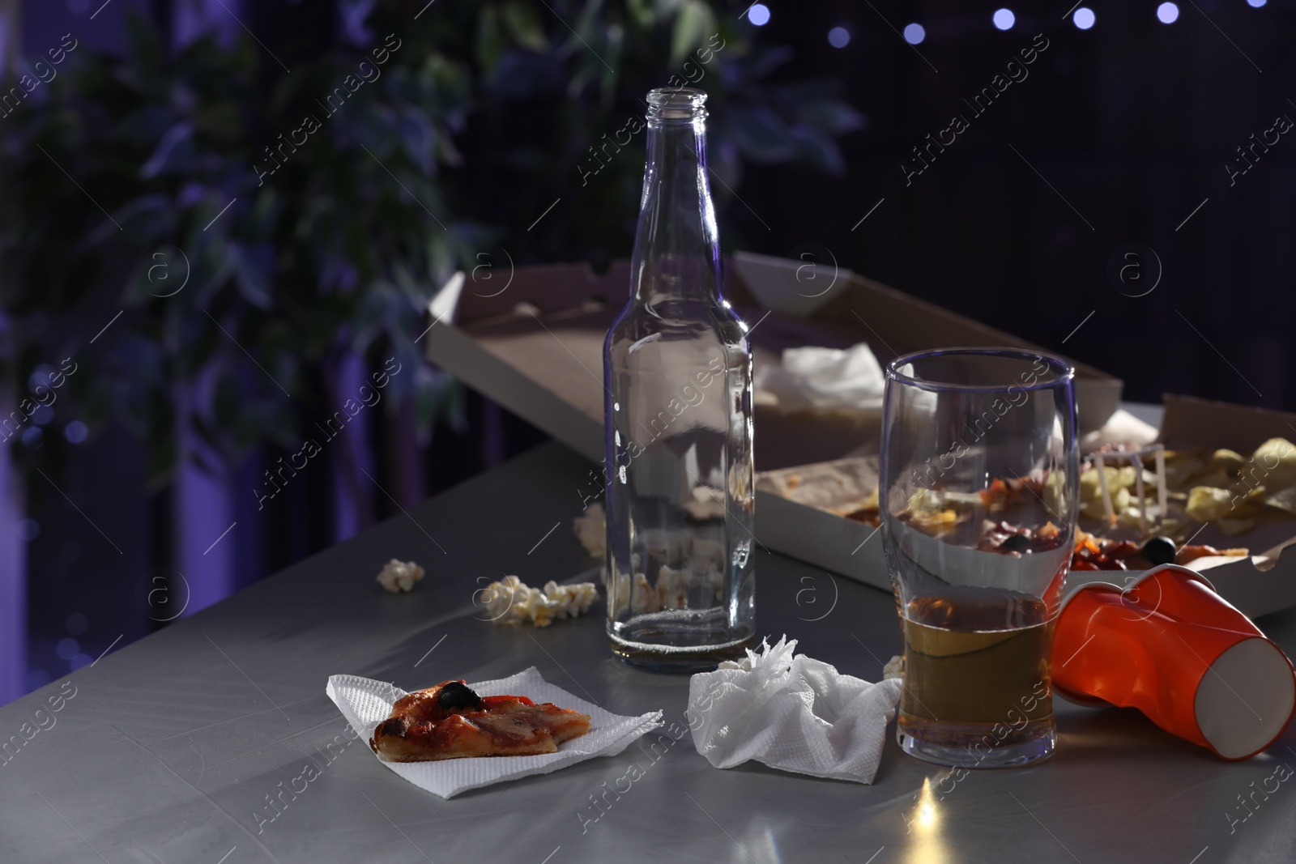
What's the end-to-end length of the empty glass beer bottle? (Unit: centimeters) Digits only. 23.6
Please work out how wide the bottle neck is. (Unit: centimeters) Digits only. 2.9
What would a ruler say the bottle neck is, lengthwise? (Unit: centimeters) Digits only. 7.3
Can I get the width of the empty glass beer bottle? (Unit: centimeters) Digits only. 5.7
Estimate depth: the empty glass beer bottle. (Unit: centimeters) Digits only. 84.1
